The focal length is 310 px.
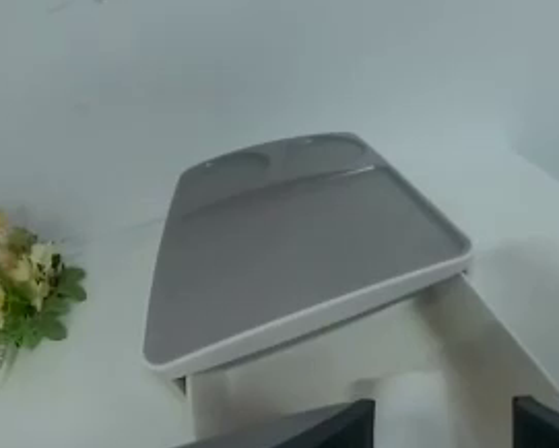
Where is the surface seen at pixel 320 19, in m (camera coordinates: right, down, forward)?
(0.029, -0.241, 0.349)

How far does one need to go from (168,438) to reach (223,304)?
0.422ft

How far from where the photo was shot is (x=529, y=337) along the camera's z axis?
0.575 ft

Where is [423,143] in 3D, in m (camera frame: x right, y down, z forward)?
(0.205, -0.127, 0.430)

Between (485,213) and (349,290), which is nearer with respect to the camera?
(349,290)

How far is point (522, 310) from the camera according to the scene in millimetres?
195

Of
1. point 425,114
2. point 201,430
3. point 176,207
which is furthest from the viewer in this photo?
point 425,114

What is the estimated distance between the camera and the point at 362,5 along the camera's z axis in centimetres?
33.7

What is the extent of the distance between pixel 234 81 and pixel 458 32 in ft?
0.975

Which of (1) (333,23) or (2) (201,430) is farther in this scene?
(1) (333,23)

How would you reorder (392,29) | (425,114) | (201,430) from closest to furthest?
(201,430) → (392,29) → (425,114)

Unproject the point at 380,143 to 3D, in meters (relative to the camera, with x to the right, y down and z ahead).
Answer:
(0.137, -0.119, 0.431)

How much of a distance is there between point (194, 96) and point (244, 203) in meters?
0.198

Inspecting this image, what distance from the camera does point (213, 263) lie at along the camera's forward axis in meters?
0.217

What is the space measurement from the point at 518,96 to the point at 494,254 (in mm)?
321

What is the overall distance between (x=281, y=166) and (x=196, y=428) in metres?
0.227

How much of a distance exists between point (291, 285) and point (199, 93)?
30.4 centimetres

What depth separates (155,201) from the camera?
462 mm

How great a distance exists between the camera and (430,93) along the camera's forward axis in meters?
0.390

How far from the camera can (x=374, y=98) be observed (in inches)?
15.63

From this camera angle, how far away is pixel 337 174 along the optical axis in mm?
277

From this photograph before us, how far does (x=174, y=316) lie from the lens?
0.186 metres
